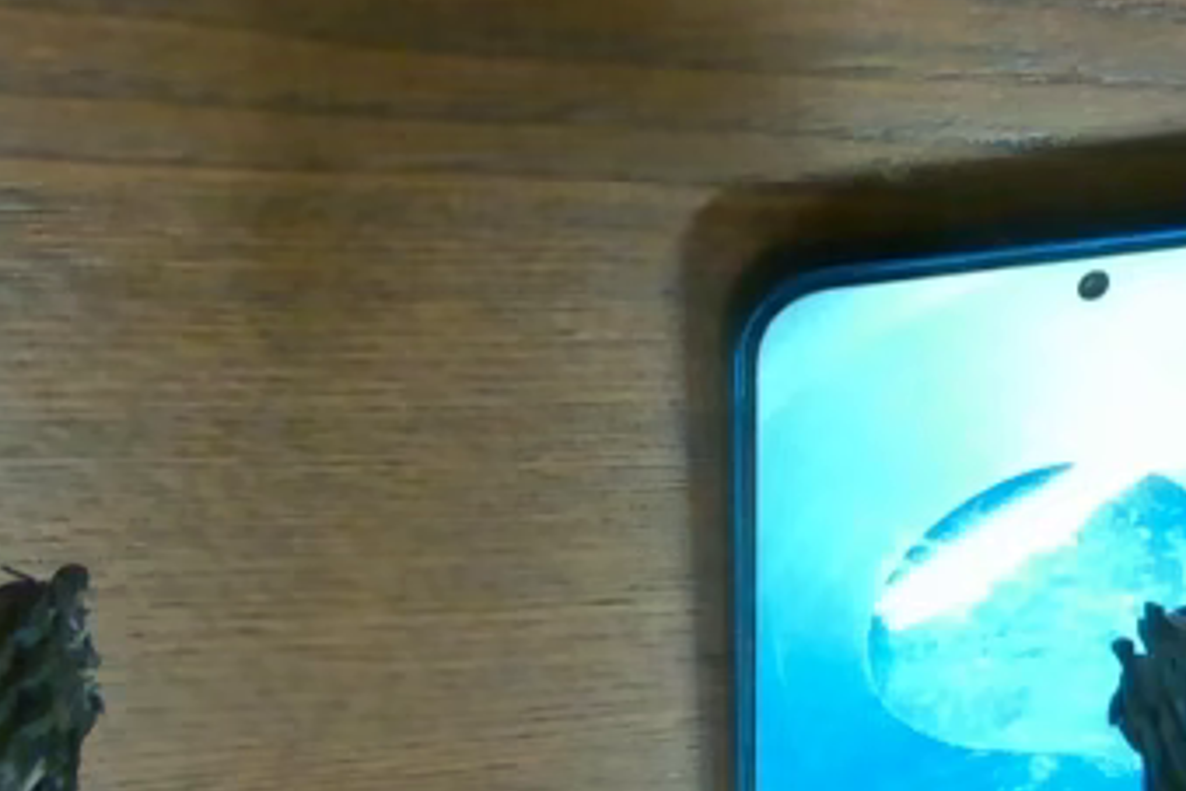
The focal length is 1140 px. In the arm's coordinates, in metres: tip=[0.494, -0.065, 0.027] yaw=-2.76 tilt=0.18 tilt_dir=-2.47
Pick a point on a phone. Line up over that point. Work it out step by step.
Phone: pixel (1054, 432)
Going straight down, the gripper lands at: (572, 441)
Offset right in the picture ≈ 0.051 m
Offset up in the picture ≈ 0.002 m
Picture right, in the arm's axes = (cos(yaw), sin(yaw)) = (cos(-2.76), sin(-2.76)) = (-0.928, -0.372)
Picture up, in the arm's axes = (-sin(yaw), cos(yaw)) = (0.372, -0.928)
Move = offset right × picture right + offset up × picture up = 0.051 × (-0.928, -0.372) + 0.002 × (0.372, -0.928) = (-0.047, -0.021) m
Goal = tip + move = (0.494, -0.065) + (-0.047, -0.021) = (0.447, -0.086) m
Length of the move = √((-0.047)² + (-0.021)²) = 0.051 m
Lined up before moving (within 0.02 m)? 0.051 ≥ 0.02, so no
